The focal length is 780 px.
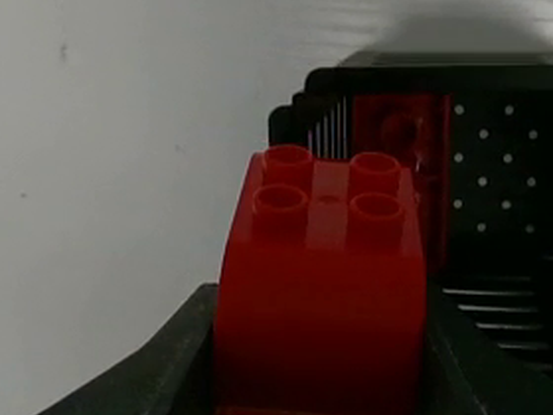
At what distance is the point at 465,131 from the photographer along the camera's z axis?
0.884ft

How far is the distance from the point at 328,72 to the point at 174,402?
97 mm

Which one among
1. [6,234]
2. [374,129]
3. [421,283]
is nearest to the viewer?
[421,283]

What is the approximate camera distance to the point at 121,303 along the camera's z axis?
324mm

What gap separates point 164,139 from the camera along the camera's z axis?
30.0 centimetres

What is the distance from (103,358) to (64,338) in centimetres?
1.9

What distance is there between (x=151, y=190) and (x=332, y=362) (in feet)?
0.646

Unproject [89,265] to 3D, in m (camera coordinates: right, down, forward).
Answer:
(-0.075, 0.023, 0.322)

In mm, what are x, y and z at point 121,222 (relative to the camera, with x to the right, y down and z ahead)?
(-61, 6, 314)

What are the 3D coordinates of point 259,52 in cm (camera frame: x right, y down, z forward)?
(-0.6, -5.6, 28.2)

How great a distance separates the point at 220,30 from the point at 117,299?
0.118 m

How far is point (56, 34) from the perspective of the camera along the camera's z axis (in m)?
0.298

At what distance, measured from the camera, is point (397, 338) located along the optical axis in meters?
0.119

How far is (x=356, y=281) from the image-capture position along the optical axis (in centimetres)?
12.1

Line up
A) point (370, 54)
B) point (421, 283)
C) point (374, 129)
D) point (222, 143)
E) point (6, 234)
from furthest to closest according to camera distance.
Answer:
point (6, 234) → point (222, 143) → point (370, 54) → point (374, 129) → point (421, 283)

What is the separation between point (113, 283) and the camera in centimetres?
32.2

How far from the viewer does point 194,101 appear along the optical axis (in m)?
0.293

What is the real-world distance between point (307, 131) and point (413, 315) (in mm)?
71

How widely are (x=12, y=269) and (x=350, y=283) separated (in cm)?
24.2

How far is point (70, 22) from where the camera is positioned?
295mm

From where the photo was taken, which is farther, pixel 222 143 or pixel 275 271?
pixel 222 143

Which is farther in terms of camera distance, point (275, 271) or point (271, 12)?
point (271, 12)

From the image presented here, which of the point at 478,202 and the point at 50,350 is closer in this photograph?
the point at 478,202
